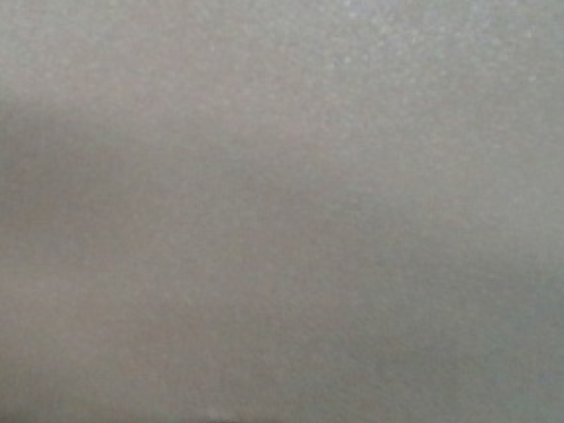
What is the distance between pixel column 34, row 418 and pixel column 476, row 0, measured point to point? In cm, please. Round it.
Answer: Measured in 3D, the distance from pixel column 34, row 418 to pixel column 476, row 0 is 11 cm.
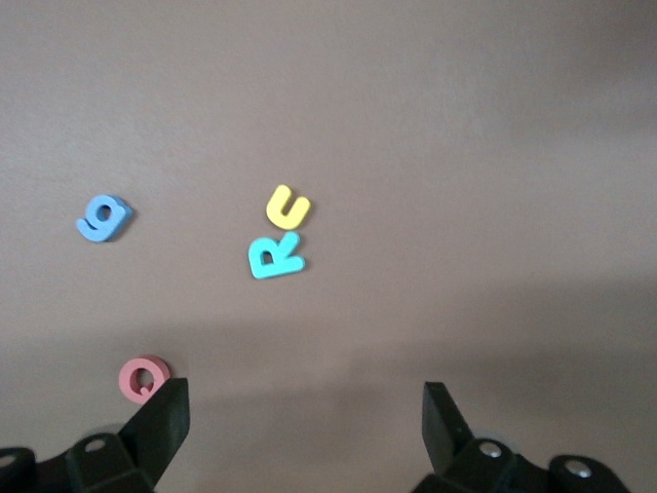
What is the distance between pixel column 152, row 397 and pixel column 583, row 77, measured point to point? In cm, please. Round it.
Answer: Measured in 3D, the distance from pixel column 152, row 397 to pixel column 583, row 77 is 29 cm.
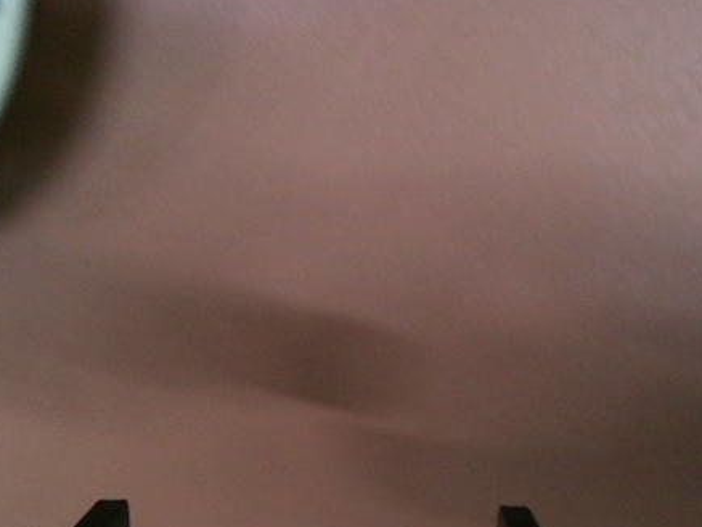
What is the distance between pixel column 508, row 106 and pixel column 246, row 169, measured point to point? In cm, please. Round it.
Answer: Measured in 3D, the distance from pixel column 508, row 106 to pixel column 246, row 169 is 8 cm.
